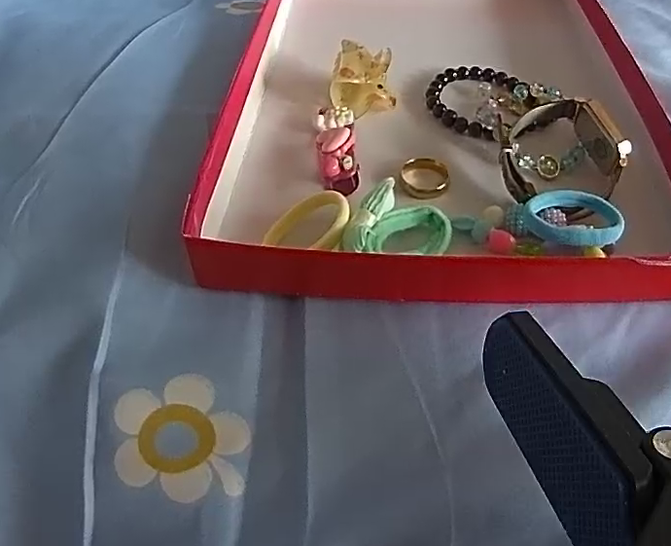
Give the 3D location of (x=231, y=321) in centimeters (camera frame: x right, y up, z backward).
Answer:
(-3.8, -1.8, -22.1)

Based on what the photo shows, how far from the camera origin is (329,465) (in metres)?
0.18

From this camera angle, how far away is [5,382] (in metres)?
0.20

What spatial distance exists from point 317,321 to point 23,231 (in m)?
0.14

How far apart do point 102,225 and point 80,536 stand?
13.5 centimetres

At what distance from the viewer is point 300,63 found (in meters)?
0.34

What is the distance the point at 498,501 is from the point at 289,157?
0.595ft

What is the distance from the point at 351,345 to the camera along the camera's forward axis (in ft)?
0.70

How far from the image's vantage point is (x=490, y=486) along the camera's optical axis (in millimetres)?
176

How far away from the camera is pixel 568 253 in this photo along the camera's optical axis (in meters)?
0.23

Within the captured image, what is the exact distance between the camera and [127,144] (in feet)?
0.90

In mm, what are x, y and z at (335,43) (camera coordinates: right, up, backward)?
(2, 139, -348)

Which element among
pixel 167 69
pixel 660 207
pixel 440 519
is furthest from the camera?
pixel 167 69

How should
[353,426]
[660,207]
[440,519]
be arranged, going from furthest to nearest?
[660,207], [353,426], [440,519]

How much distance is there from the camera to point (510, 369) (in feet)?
0.36

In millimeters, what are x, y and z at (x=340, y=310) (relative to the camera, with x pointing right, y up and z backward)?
(2, -14, -225)

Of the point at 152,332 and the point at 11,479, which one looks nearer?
the point at 11,479

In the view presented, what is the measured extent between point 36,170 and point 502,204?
221mm

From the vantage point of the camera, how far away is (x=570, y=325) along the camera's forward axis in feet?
0.70

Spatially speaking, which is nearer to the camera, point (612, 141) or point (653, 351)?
point (653, 351)

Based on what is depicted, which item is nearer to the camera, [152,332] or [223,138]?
[152,332]

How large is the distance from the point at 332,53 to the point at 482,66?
3.59 inches

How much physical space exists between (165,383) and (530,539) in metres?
0.13
